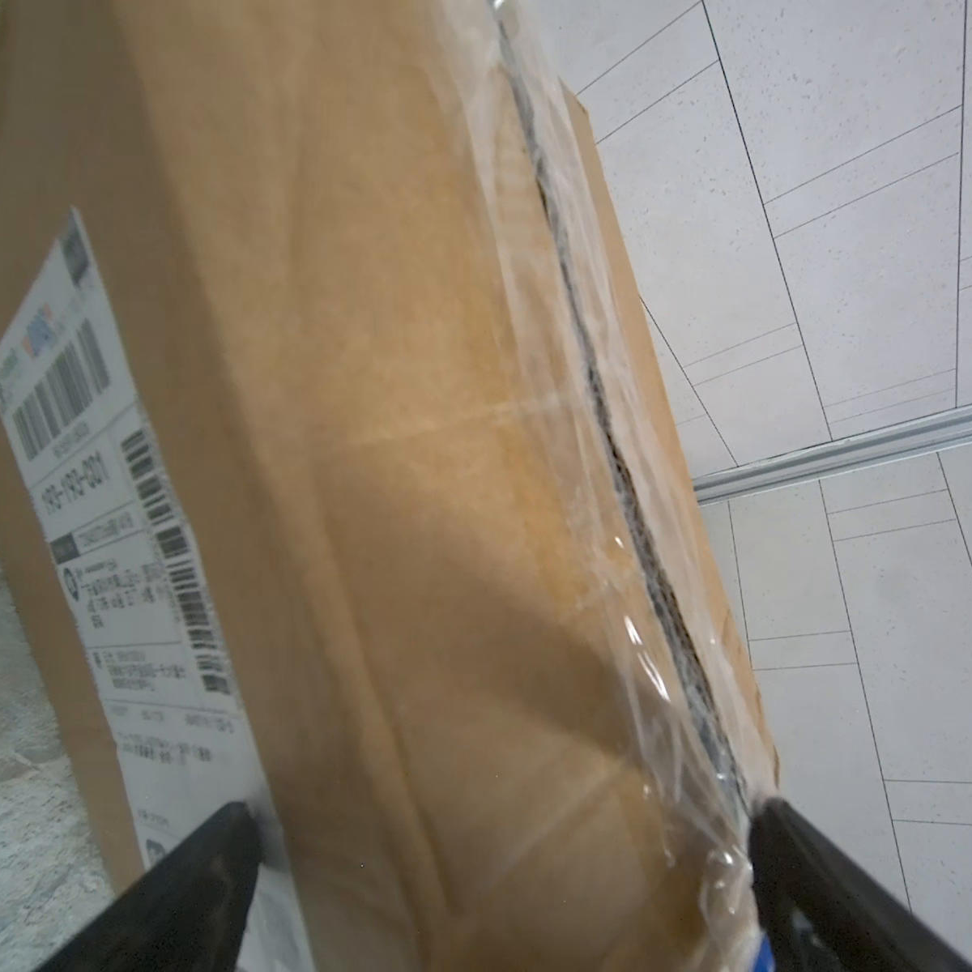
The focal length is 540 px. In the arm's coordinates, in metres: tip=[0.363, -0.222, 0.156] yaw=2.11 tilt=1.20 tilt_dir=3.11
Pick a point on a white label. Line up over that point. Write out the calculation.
White label: at (83, 440)
Where the gripper would land: (496, 833)
Error right in the image ≈ -0.062 m
Error up in the image ≈ 0.063 m
Image right, in the arm's axes = (cos(yaw), sin(yaw)) = (cos(2.11), sin(2.11)) = (-0.513, 0.858)
Image up, in the arm's axes = (-sin(yaw), cos(yaw)) = (-0.858, -0.513)
Move = error right × image right + error up × image up = -0.062 × (-0.513, 0.858) + 0.063 × (-0.858, -0.513) = (-0.022, -0.086) m
Goal = tip + move = (0.363, -0.222) + (-0.022, -0.086) = (0.341, -0.308) m
Distance to move = √((-0.022)² + (-0.086)²) = 0.089 m
Lined up before the move (within 0.02 m)? 0.089 ≥ 0.02, so no
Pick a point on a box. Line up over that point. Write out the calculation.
Box: at (320, 440)
Where the gripper would land: (496, 833)
Error right in the image ≈ -0.051 m
Error up in the image ≈ 0.046 m
Image right, in the arm's axes = (cos(yaw), sin(yaw)) = (cos(2.11), sin(2.11)) = (-0.513, 0.858)
Image up, in the arm's axes = (-sin(yaw), cos(yaw)) = (-0.858, -0.513)
Move = error right × image right + error up × image up = -0.051 × (-0.513, 0.858) + 0.046 × (-0.858, -0.513) = (-0.013, -0.067) m
Goal = tip + move = (0.363, -0.222) + (-0.013, -0.067) = (0.350, -0.289) m
Distance to move = √((-0.013)² + (-0.067)²) = 0.068 m
Lined up before the move (within 0.02 m)? 0.068 ≥ 0.02, so no
